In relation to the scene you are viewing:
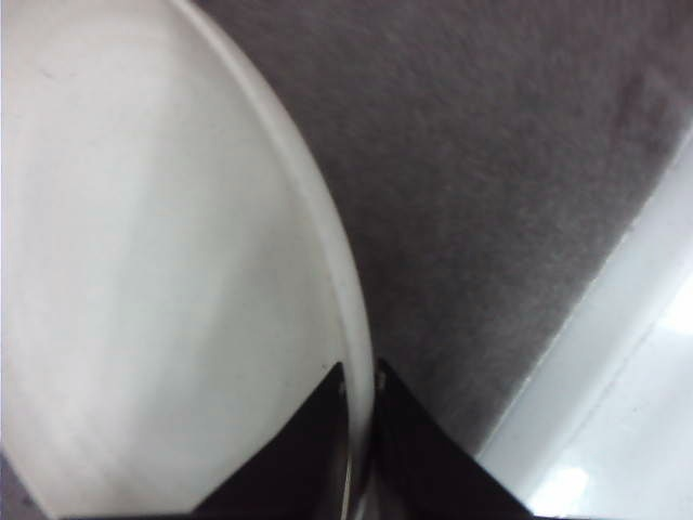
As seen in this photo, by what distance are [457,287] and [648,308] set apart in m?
0.05

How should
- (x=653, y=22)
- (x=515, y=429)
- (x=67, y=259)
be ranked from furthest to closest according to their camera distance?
(x=67, y=259) > (x=515, y=429) > (x=653, y=22)

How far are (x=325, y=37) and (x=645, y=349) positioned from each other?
0.13 meters

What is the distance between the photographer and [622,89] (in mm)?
131

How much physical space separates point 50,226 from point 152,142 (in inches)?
2.55

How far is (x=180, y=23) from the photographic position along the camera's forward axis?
0.14 m

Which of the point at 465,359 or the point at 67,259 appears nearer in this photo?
the point at 465,359

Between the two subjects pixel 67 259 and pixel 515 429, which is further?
pixel 67 259

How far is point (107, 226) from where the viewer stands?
172 mm

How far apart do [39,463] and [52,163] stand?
13.1 cm

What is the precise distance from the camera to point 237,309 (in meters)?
0.15

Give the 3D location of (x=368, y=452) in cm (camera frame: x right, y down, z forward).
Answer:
(0.2, 4.1, 10.4)

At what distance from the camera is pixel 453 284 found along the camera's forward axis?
0.490ft

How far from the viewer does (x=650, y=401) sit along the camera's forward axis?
0.449ft

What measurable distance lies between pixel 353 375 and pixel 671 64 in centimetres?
11.3

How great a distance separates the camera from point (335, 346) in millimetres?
133

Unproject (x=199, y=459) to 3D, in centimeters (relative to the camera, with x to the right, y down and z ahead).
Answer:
(-5.5, 6.9, 17.1)

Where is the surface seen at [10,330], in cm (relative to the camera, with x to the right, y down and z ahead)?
(-14.6, 3.0, 20.6)

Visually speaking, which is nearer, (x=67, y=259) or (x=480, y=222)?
(x=480, y=222)

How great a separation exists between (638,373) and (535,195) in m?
0.06

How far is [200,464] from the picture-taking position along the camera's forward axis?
170 millimetres

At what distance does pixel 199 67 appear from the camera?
140 millimetres

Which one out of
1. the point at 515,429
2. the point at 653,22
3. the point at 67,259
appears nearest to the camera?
the point at 653,22
